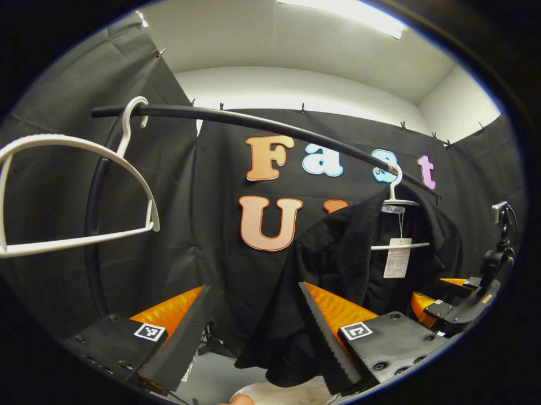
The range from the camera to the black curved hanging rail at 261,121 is 21.1 cm.
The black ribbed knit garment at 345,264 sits 28.8 cm from the camera.
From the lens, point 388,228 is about 30.1 cm away.
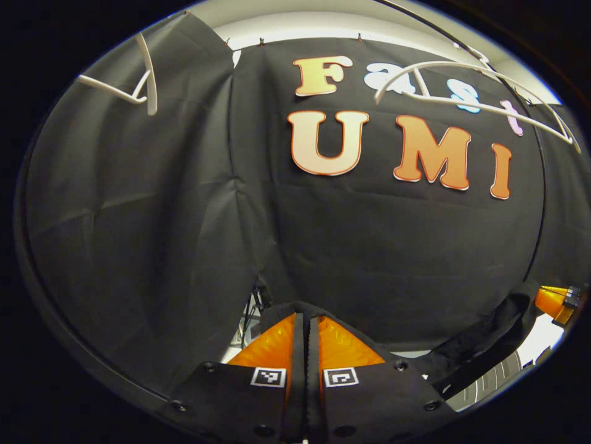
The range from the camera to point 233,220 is 82.9 cm.
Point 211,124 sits 67.6 cm from the camera.
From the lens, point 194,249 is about 65.5 cm away.
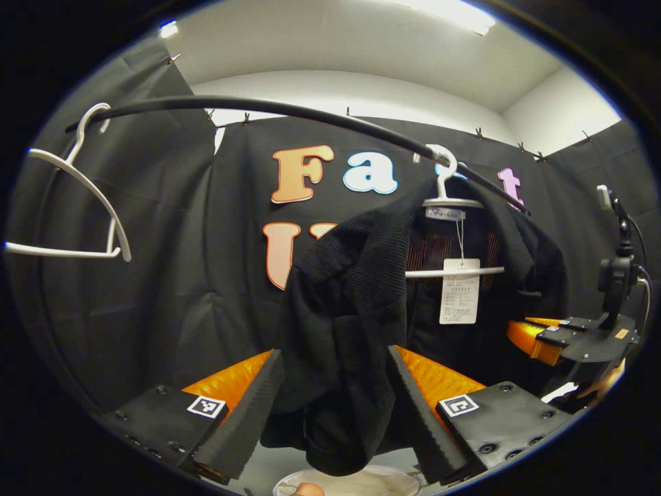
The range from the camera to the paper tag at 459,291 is 22.9 cm.
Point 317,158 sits 93.5 cm from the camera.
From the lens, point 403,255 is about 22.0 cm away.
